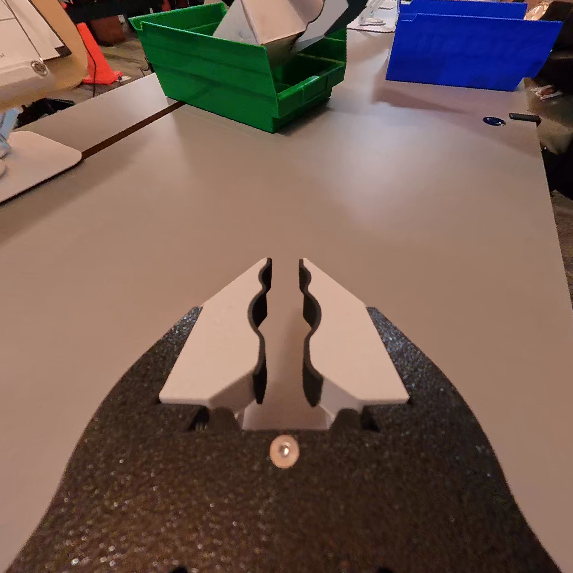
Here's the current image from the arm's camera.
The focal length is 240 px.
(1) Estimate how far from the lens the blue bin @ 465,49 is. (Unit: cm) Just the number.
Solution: 47.2
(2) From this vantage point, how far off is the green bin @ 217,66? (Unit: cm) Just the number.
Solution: 35.0
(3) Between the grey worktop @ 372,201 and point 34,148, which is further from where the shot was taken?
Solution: point 34,148
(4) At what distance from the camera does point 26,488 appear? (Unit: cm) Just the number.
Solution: 13.8
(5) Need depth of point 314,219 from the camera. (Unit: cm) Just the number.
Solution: 27.0
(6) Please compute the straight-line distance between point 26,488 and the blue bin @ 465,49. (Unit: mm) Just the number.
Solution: 836
